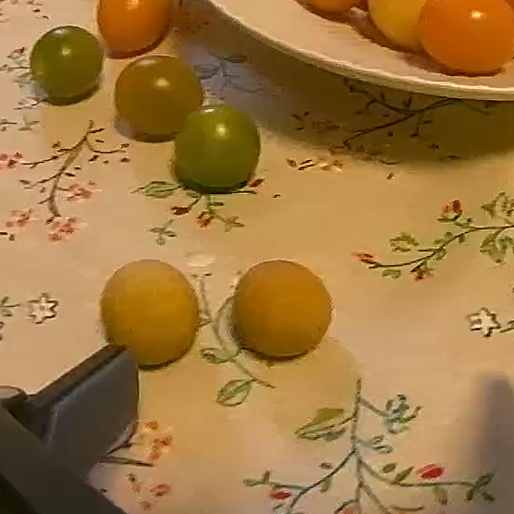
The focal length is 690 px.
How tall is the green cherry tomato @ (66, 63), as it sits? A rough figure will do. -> roughly 25 mm
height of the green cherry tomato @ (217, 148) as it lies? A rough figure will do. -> roughly 21 mm
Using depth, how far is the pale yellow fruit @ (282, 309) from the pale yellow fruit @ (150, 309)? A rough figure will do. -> roughly 33 mm
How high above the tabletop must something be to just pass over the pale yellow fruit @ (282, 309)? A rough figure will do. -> roughly 16 mm
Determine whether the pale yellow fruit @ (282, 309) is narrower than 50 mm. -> yep
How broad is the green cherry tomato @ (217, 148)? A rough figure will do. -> roughly 28 mm
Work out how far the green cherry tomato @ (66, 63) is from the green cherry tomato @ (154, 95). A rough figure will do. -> roughly 44 mm
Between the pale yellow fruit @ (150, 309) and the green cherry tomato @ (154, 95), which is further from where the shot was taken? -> the green cherry tomato
